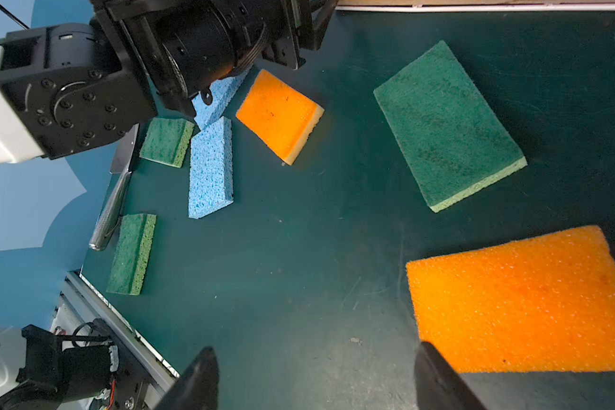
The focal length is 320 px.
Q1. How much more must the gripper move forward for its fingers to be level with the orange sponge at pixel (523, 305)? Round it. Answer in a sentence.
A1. Moving straight along its axis, the tool tip reaches the level of the orange sponge at pixel (523, 305) after 3 in.

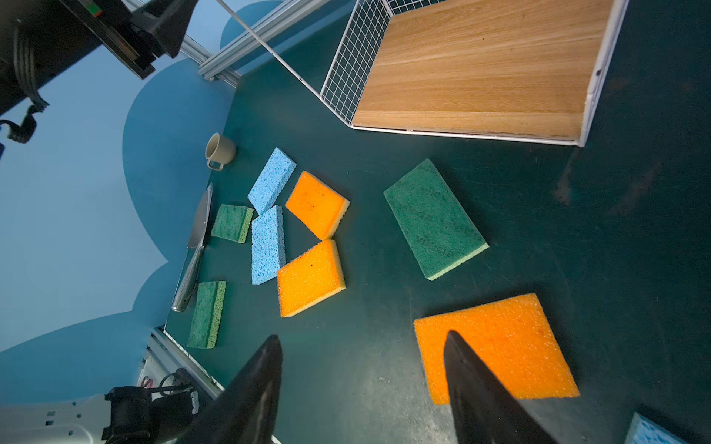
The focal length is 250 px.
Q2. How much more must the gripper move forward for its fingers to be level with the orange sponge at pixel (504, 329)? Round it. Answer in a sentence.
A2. Moving straight along its axis, the tool tip reaches the level of the orange sponge at pixel (504, 329) after 4 in.

